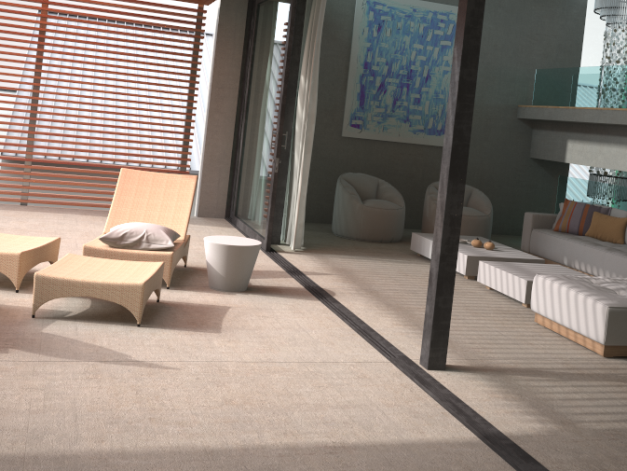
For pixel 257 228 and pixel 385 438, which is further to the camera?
pixel 257 228

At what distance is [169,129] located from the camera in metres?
14.8

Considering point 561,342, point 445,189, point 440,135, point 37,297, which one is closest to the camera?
point 445,189

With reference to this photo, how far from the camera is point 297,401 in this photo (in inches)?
175

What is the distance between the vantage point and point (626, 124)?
962 centimetres

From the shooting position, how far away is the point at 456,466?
379 centimetres

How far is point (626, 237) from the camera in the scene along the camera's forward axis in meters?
9.29

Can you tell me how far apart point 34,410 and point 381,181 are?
7379mm

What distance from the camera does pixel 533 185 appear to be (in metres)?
12.4

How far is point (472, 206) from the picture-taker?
10.9 meters

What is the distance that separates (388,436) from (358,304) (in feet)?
8.80

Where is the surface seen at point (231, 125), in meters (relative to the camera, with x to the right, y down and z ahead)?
(-1.09, -1.47, 10.98)

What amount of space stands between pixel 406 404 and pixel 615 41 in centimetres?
921

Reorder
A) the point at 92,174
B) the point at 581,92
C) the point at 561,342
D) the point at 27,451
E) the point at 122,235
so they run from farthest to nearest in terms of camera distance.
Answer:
1. the point at 92,174
2. the point at 581,92
3. the point at 122,235
4. the point at 561,342
5. the point at 27,451

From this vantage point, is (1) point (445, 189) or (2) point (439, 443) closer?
(2) point (439, 443)

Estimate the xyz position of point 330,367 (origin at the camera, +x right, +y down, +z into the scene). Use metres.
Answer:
(0.11, 0.78, 5.08)

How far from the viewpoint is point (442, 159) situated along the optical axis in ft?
16.6

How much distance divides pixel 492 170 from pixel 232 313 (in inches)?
275

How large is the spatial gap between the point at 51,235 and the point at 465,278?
4.21 metres

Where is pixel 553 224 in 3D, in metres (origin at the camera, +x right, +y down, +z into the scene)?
(2.94, -0.13, 9.98)

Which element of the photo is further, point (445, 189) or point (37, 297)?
point (37, 297)

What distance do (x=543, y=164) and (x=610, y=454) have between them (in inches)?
348

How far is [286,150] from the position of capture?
30.0 feet
